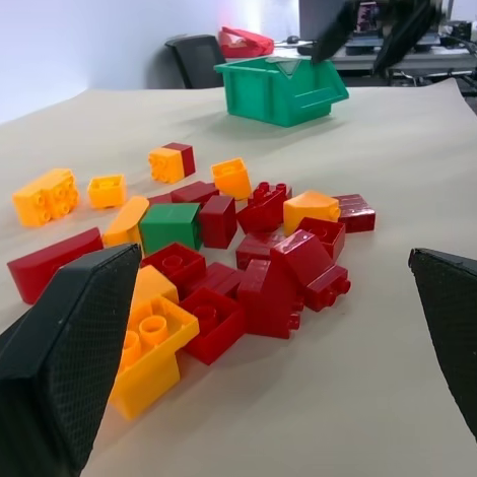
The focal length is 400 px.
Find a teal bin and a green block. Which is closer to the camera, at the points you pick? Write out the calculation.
Teal bin: at (279, 89), depth ≈ 53.6 cm
Green block: at (169, 225), depth ≈ 27.4 cm
Comparison: 27.4 < 53.6
Closer to the camera: green block
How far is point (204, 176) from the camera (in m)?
0.426
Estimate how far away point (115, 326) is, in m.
0.085
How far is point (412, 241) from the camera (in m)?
0.288
